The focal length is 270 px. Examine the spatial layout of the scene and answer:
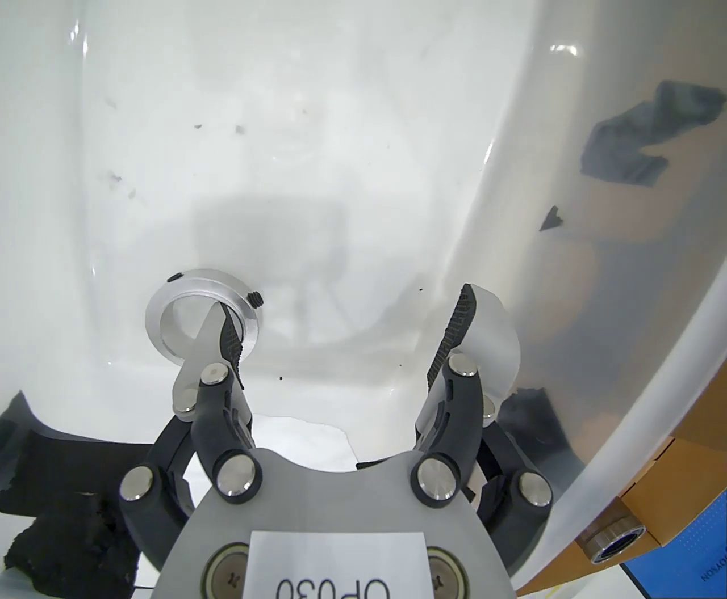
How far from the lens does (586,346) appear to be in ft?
0.294

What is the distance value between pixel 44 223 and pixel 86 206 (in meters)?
0.021

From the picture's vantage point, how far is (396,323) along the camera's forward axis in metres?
0.151

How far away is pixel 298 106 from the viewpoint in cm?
10.7

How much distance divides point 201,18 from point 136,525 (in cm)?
15.7

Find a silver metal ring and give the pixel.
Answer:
(169,309)

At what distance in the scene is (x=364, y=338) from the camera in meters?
0.153

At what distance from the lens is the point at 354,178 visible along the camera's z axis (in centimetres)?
12.0

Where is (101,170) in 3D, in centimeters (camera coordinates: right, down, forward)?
(-9.9, -5.2, 10.7)

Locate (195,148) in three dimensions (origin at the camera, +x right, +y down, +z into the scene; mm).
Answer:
(-61, -60, 109)

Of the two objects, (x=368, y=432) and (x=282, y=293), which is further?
(x=368, y=432)

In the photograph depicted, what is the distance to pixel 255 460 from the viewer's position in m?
0.061

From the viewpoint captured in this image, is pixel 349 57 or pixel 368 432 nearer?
pixel 349 57

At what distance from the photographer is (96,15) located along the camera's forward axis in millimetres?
87

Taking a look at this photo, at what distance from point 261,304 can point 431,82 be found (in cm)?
12.3

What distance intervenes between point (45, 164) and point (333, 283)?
128mm

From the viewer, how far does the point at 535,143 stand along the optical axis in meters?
0.108
